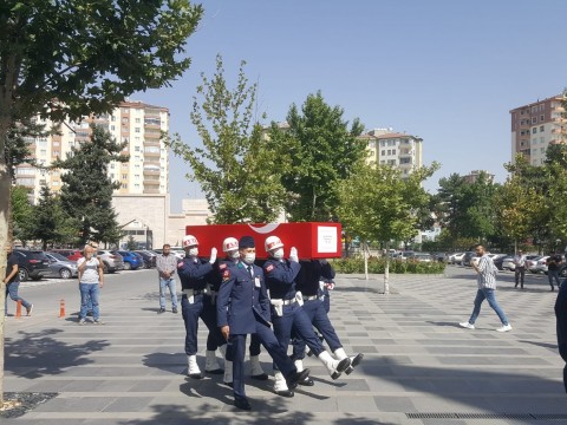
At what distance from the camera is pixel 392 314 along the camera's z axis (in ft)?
53.5

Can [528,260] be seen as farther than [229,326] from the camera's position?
Yes

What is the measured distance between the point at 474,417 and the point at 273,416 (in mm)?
2159

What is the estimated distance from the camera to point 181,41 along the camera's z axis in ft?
28.0

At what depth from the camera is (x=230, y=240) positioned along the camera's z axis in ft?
24.4

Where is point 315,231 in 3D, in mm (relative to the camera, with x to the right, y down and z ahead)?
(446, 267, 8441)

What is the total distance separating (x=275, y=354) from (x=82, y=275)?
345 inches

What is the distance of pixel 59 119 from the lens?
8598 mm

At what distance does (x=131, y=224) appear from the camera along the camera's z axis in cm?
7901

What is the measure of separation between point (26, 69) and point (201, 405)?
4665mm

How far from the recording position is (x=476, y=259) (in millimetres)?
13601

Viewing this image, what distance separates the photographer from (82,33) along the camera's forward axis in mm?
7562

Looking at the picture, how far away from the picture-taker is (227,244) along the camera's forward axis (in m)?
7.40

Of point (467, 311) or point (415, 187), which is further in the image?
point (415, 187)

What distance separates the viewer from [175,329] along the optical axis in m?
13.7

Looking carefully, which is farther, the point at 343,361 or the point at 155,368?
the point at 155,368

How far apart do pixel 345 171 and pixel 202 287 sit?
1596 inches

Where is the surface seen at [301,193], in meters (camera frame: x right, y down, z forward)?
(1.46, -1.54, 48.99)

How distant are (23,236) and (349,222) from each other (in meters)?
34.9

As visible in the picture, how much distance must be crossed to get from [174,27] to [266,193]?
10.2 m

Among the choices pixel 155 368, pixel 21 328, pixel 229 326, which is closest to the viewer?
pixel 229 326

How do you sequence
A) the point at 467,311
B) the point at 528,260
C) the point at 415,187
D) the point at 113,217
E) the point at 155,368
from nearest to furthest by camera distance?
1. the point at 155,368
2. the point at 467,311
3. the point at 415,187
4. the point at 528,260
5. the point at 113,217

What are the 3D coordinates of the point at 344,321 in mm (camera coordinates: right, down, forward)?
(1453, 2607, 14693)
